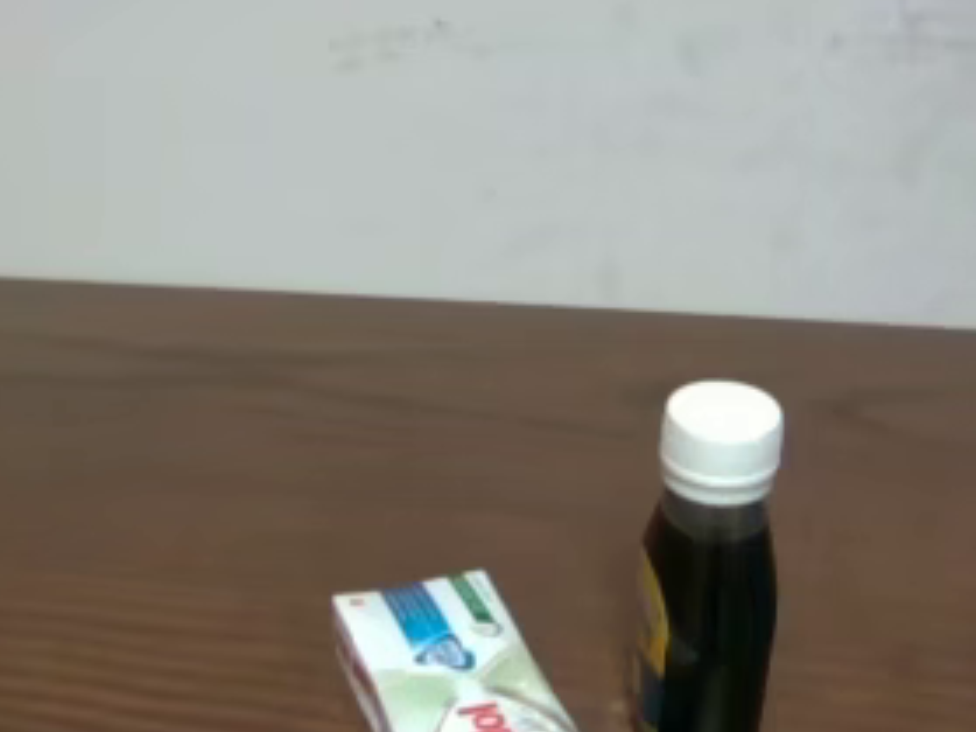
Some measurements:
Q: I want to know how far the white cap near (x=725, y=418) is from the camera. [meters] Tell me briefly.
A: Roughly 0.276 m from the viewpoint.
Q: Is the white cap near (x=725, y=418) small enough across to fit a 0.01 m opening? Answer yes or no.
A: No
